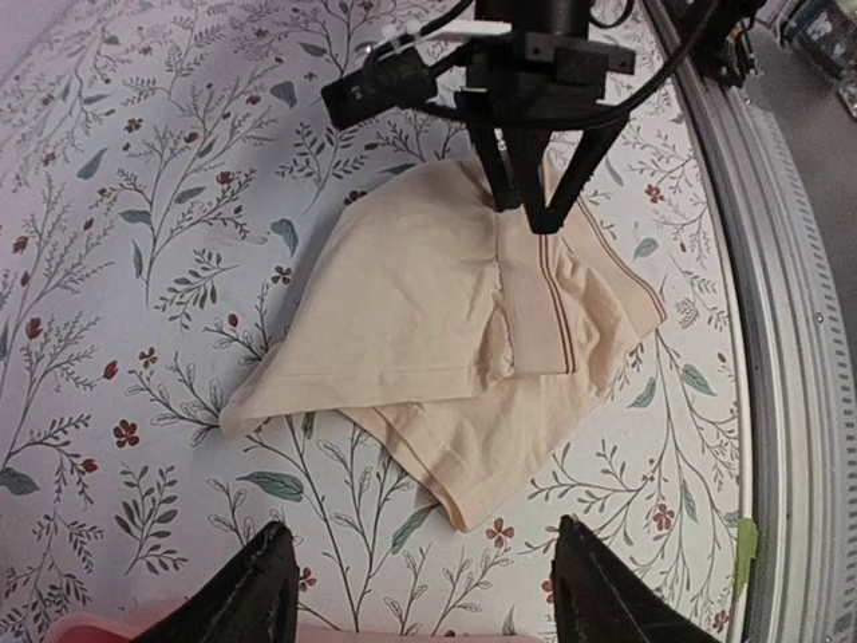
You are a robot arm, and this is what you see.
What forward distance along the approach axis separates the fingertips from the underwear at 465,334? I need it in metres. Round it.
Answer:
0.15 metres
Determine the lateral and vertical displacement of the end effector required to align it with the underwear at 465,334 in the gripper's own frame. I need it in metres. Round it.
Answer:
0.02 metres to the right, 0.03 metres down
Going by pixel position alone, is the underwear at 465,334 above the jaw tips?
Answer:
yes
